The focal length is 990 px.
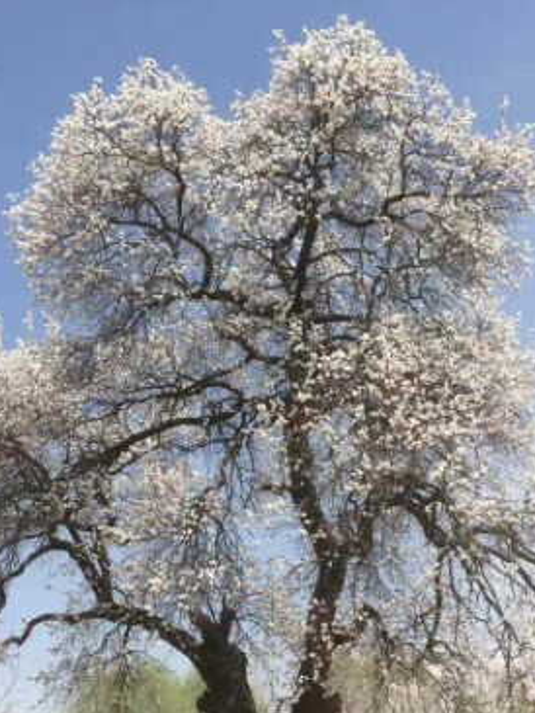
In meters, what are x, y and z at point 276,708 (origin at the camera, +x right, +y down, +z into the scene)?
(0.13, 5.21, 14.37)

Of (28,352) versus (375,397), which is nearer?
(375,397)

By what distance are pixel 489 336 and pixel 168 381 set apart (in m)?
5.05

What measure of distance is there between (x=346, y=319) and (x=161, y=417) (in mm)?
3324

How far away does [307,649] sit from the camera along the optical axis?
45.9 feet

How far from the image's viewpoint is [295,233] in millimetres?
15765

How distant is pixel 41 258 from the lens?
15936mm

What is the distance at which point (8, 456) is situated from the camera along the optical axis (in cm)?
1521

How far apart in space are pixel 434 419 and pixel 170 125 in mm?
6167

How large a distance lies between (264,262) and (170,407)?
2.74 m

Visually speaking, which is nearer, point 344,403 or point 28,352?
point 344,403

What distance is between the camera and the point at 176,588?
13.6m

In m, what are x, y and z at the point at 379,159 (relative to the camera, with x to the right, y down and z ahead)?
(1.74, -3.04, 15.68)

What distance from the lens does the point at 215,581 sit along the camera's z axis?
1335cm

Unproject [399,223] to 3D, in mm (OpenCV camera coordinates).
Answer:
(2034, -2036, 15542)

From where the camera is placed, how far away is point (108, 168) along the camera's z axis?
15.8 metres

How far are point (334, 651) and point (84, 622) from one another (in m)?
4.02

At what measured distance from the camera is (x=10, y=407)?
15.5 m

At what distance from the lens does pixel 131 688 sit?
16.0m

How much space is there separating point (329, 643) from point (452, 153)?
25.2 ft
